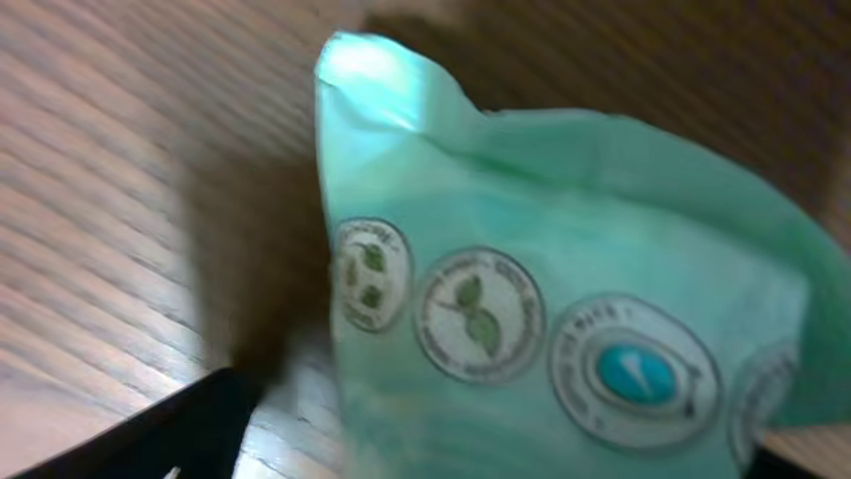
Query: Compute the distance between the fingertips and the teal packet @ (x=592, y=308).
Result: 6.2 centimetres
